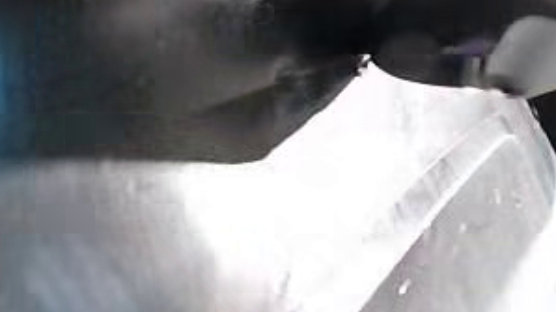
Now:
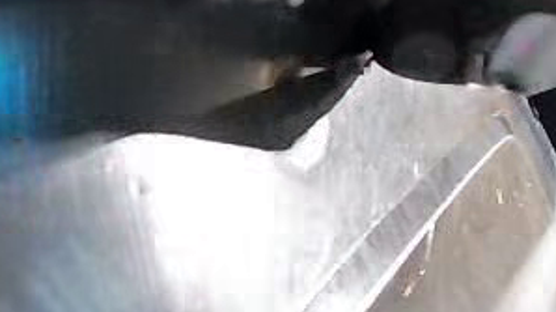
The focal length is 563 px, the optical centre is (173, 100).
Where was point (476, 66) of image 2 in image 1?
on the gripper
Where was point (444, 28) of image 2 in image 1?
on the gripper
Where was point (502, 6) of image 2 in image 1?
on the gripper
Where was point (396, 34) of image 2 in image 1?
on the gripper
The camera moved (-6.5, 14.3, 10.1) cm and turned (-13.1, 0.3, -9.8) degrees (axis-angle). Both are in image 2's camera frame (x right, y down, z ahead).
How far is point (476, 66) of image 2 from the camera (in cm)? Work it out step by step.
In image 1: it moves with the camera, so can't triangulate
Estimated depth ≈ 9.7 cm
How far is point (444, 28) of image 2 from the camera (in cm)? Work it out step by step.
In image 1: it moves with the camera, so can't triangulate
Estimated depth ≈ 9.7 cm
